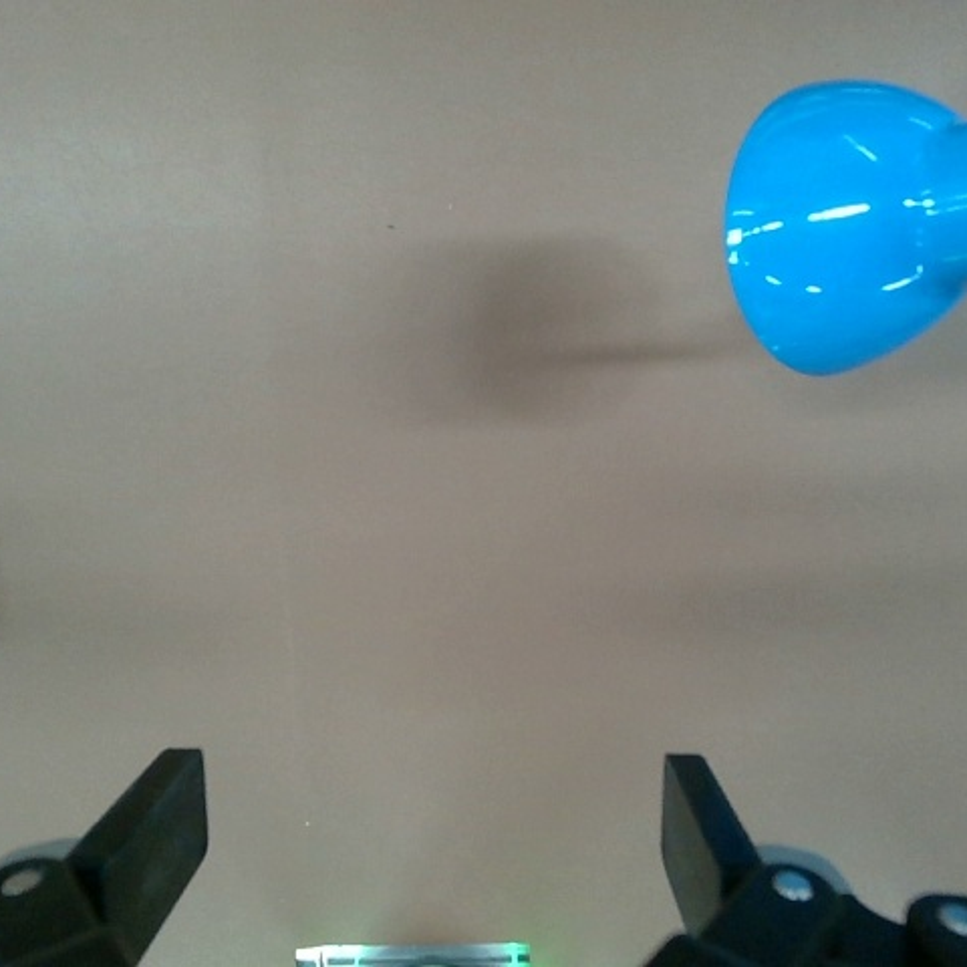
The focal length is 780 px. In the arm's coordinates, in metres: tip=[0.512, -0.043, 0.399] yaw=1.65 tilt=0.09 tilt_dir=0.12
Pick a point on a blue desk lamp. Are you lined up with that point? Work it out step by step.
Blue desk lamp: pixel (875, 206)
Spot straight below the gripper: (469, 455)
Gap right in the picture: about 0.149 m
Gap up in the picture: about 0.132 m
Picture right, in the arm's axes = (cos(yaw), sin(yaw)) = (cos(1.65), sin(1.65)) = (-0.079, 0.997)
Picture up, in the arm's axes = (-sin(yaw), cos(yaw)) = (-0.997, -0.079)
Move = gap right * picture right + gap up * picture up = 0.149 * (-0.079, 0.997) + 0.132 * (-0.997, -0.079) = (-0.143, 0.138) m
Goal = tip + move = (0.512, -0.043) + (-0.143, 0.138) = (0.369, 0.095) m
Distance to move = sqrt((-0.143)^2 + 0.138^2) = 0.199 m
Lined up (within 0.02 m)? 0.199 >= 0.02, so no
